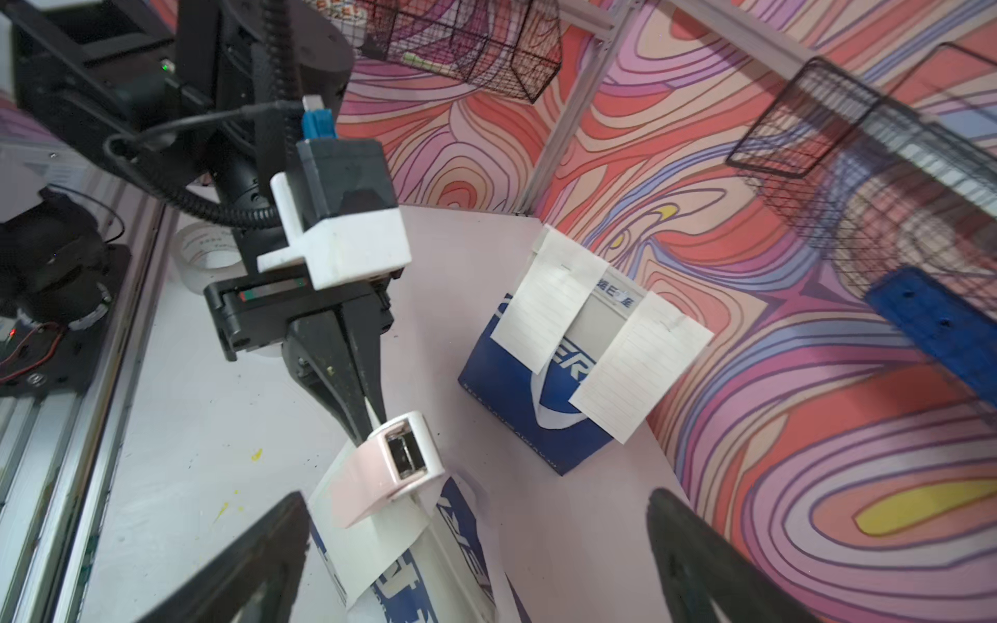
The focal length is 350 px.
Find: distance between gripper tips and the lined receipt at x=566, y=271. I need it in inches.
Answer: 12.5 inches
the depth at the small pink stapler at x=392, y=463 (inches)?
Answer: 5.4 inches
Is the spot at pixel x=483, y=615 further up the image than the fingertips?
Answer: no
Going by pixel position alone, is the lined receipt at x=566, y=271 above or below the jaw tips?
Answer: above
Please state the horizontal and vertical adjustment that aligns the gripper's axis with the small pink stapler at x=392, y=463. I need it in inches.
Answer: left by 1.4 inches / down by 0.9 inches
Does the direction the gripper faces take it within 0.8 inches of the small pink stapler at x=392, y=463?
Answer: no
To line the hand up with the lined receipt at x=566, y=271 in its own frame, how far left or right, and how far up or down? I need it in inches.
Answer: right by 3.5 inches / down by 1.9 inches
